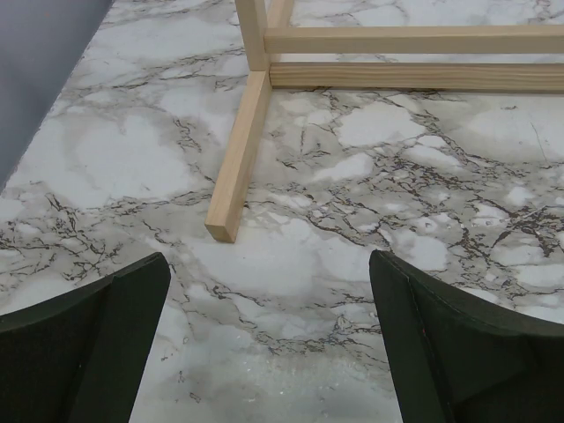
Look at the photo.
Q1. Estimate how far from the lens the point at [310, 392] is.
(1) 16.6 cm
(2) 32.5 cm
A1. (1)

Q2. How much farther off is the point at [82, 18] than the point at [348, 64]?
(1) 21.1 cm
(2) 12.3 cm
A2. (2)

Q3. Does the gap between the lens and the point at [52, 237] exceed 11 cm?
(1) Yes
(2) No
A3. (1)

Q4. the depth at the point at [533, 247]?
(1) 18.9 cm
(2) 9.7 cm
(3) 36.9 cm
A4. (1)

